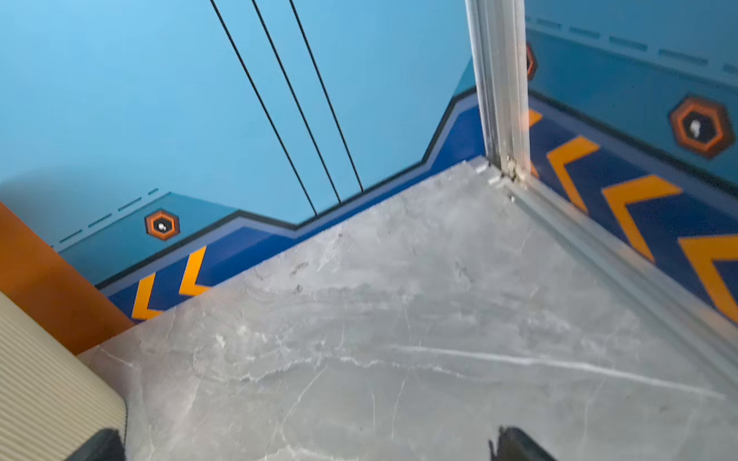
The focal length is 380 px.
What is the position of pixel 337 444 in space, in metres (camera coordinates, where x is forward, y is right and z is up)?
(0.328, -0.030, -0.174)

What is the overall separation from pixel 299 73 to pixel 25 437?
410mm

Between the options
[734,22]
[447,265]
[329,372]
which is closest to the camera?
[734,22]

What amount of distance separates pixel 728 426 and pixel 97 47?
574 mm

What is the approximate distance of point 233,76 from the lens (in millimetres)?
402

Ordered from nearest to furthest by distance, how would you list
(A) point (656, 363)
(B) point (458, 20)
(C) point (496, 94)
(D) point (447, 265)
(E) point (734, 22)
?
(E) point (734, 22) < (A) point (656, 363) < (D) point (447, 265) < (B) point (458, 20) < (C) point (496, 94)

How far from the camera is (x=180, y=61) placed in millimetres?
374

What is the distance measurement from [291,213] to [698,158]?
40.3cm

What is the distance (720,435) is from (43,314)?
2.301 feet

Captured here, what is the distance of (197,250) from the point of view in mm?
502

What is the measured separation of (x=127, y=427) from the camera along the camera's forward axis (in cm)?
39.5

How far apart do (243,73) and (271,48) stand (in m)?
0.040

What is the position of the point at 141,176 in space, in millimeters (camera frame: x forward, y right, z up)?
(421, -277, 62)

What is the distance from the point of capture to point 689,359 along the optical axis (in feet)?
1.025

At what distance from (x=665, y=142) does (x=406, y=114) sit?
0.254m

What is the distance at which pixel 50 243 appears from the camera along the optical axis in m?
0.423

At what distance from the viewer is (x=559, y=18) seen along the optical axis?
39.2 cm

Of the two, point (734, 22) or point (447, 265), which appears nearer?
point (734, 22)

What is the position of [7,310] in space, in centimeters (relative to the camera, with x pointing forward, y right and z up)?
(28.1, -31.3, -6.5)

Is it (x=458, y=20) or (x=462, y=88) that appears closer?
(x=458, y=20)

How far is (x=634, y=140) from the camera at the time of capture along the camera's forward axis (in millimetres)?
375

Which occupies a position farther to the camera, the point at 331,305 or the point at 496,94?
the point at 496,94

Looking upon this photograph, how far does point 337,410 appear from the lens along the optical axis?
349 millimetres
